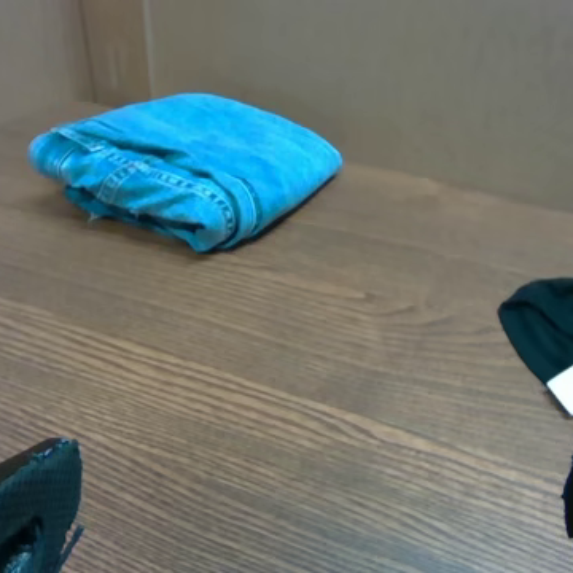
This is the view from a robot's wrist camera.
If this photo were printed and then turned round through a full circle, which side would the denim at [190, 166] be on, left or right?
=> Left.
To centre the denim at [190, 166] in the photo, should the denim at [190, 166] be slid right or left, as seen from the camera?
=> Right.
